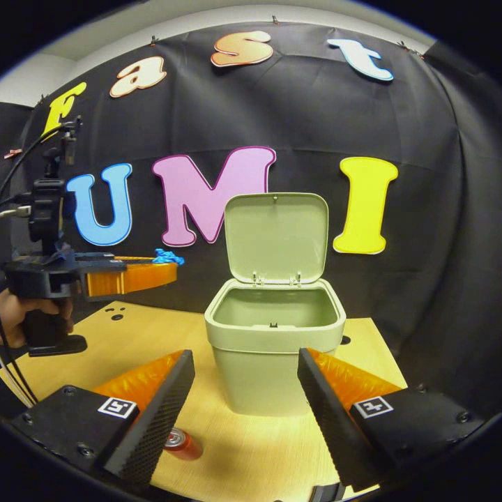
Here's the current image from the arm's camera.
- Judging by the image, how wide do you think the lid located at [274, 222] is?
1. 105 mm
2. 347 mm
3. 191 mm
4. 58 mm
- 3
- Looking at this photo, what's the depth of the lid located at [274, 222]?
1. 788 mm
2. 399 mm
- 2
